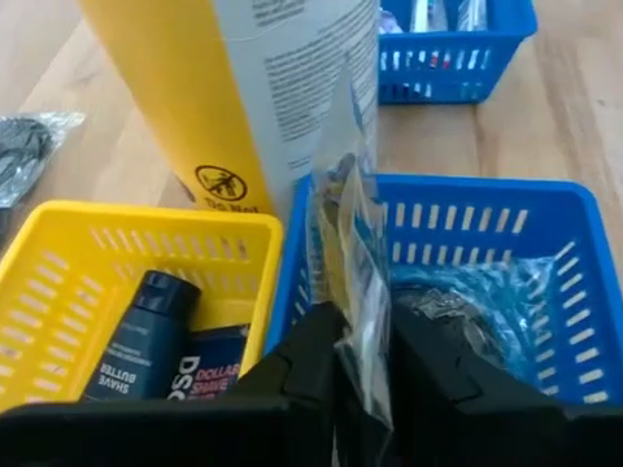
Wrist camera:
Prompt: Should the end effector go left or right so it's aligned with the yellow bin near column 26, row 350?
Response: left

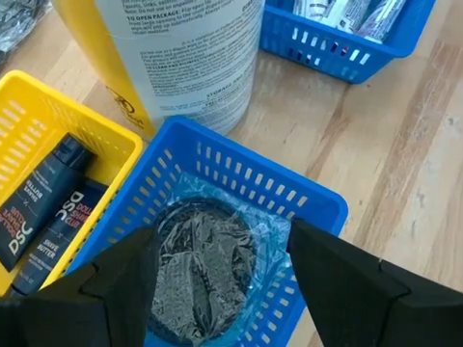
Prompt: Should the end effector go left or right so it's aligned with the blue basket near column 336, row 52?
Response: right

